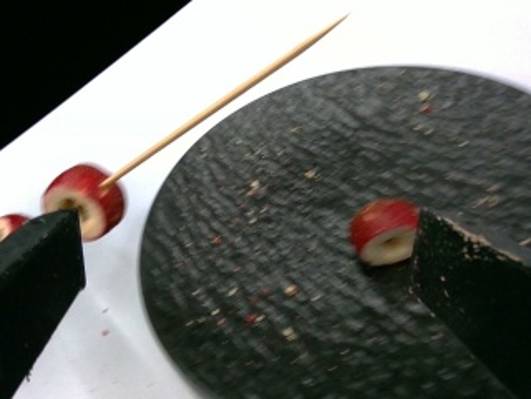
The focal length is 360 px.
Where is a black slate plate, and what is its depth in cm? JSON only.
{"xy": [339, 143], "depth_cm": 20.9}
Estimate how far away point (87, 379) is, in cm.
18.9
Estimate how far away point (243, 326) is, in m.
0.158
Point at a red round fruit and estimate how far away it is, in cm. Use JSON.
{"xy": [384, 221], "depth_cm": 13.6}
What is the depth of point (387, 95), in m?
0.209
